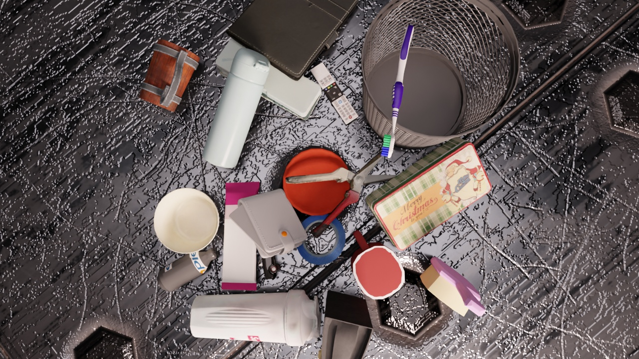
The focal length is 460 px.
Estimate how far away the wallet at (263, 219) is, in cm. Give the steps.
Opposite edges: (251, 195), (284, 254)
Actual size parallel to the image plane ≈ 11.7 cm
Apparent size = √((284 − 251)² + (254 − 195)²) = 68 px
Depth = focal length × actual size ÷ apparent size = 460 × 11.7 ÷ 68 = 79.1 cm
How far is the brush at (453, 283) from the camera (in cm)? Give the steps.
Opposite edges: (426, 268), (484, 313)
Actual size parallel to the image plane ≈ 11.6 cm
Apparent size = √((484 − 426)² + (313 − 268)²) = 73 px
Depth = focal length × actual size ÷ apparent size = 460 × 11.6 ÷ 73 = 73.1 cm
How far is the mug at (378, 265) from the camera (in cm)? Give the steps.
Opposite edges: (355, 230), (391, 295)
Actual size parallel to the image plane ≈ 13.0 cm
Apparent size = √((391 − 355)² + (295 − 230)²) = 74 px
Depth = focal length × actual size ÷ apparent size = 460 × 13.0 ÷ 74 = 80.8 cm
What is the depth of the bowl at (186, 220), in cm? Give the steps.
Opposite edges: (153, 220), (219, 220)
Actual size parallel to the image plane ≈ 11.9 cm
Apparent size = 219 − 153 = 66 px
Depth = focal length × actual size ÷ apparent size = 460 × 11.9 ÷ 66 = 82.9 cm
